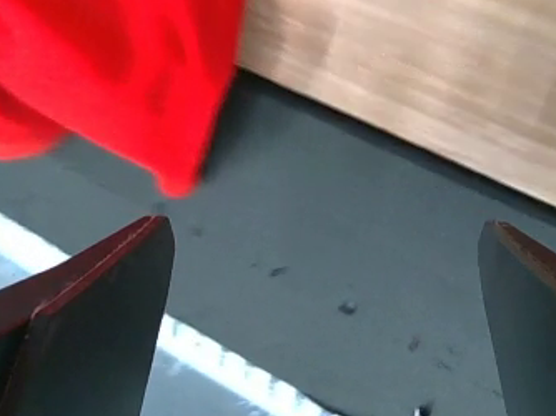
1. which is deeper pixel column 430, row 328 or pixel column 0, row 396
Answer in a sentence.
As for pixel column 430, row 328 and pixel column 0, row 396, the farther away is pixel column 430, row 328.
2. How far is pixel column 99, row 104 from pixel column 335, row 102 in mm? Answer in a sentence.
The real-world distance between pixel column 99, row 104 and pixel column 335, row 102 is approximately 70 mm.
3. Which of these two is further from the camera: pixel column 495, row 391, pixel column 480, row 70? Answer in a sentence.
Depth comparison of pixel column 495, row 391 and pixel column 480, row 70: the farther is pixel column 495, row 391.
